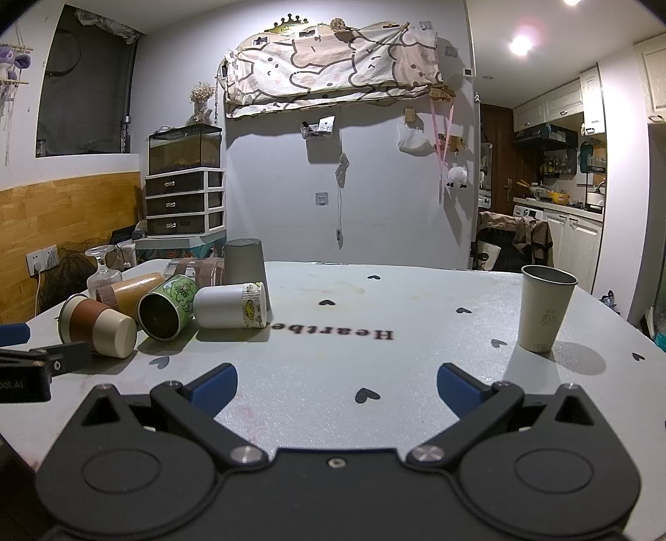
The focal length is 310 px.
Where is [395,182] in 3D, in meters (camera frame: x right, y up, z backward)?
(0.228, 0.438, -1.206)

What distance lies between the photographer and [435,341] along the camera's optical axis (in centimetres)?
38.9

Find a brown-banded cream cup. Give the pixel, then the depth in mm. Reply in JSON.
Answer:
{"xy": [98, 327], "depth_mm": 291}

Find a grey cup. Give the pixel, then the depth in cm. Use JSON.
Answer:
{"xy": [244, 262], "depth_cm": 44.5}

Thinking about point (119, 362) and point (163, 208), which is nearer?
point (119, 362)

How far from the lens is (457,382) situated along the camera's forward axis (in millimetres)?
106

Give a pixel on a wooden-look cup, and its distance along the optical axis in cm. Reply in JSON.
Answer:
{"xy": [131, 291], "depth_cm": 39.1}

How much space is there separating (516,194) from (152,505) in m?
3.59

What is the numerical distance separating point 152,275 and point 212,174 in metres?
0.91

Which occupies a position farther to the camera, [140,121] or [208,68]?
[140,121]

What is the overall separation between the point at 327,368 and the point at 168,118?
153.6cm

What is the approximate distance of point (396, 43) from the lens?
3.190 ft

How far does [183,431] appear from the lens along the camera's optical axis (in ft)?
0.21

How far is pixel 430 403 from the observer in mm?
273

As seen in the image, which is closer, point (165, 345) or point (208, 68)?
point (165, 345)

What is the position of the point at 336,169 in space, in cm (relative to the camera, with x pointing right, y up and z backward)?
(-1.5, 50.0, -122.4)

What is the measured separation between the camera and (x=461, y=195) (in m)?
1.18

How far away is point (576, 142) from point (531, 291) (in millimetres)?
2950

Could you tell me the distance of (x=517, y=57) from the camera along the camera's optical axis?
1419 mm

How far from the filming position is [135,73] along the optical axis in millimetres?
1127

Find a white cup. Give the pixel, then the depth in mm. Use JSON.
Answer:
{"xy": [229, 306], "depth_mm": 390}

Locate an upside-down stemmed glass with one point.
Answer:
[102,268]

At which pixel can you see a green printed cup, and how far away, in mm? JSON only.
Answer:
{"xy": [167, 308], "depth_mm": 388}
